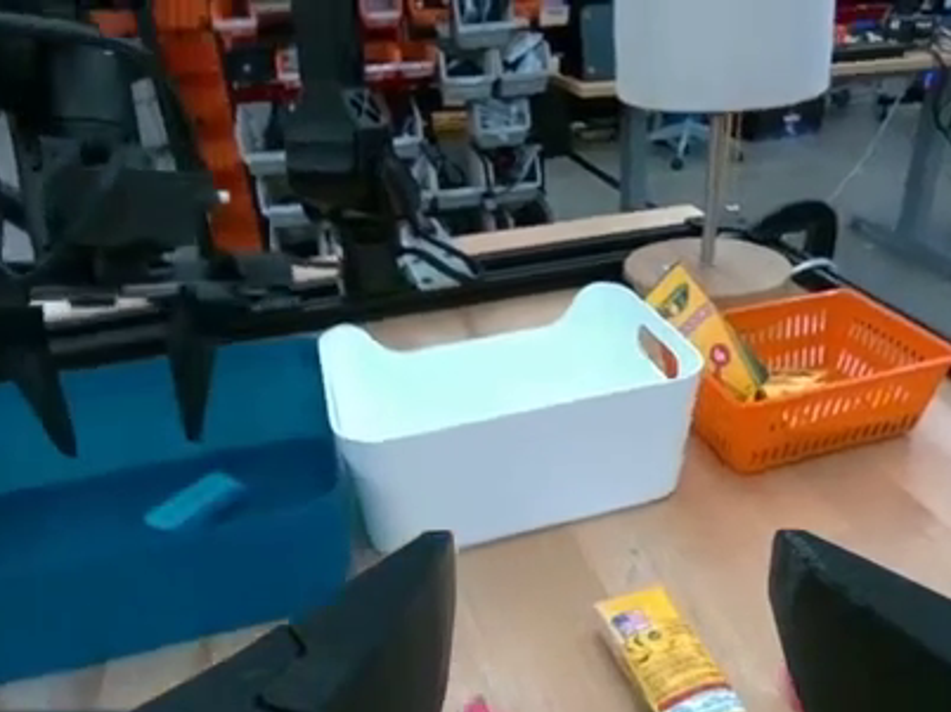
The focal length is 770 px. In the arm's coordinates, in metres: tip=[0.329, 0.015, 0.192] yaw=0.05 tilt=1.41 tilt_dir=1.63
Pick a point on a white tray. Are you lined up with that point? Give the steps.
White tray: pixel (514, 426)
Where the gripper would land if it went straight down: below the picture
Error right in the picture ≈ -0.032 m
Error up in the picture ≈ 0.236 m
Picture right, in the arm's axes = (cos(yaw), sin(yaw)) = (cos(0.05), sin(0.05)) = (0.999, 0.050)
Picture up, in the arm's axes = (-sin(yaw), cos(yaw)) = (-0.050, 0.999)
Move = error right × picture right + error up × picture up = -0.032 × (0.999, 0.050) + 0.236 × (-0.050, 0.999) = (-0.044, 0.234) m
Target = tip + move = (0.329, 0.015) + (-0.044, 0.234) = (0.285, 0.249) m
Distance to move = √((-0.044)² + 0.234²) = 0.238 m
Lined up (within 0.02 m)? 0.238 ≥ 0.02, so no
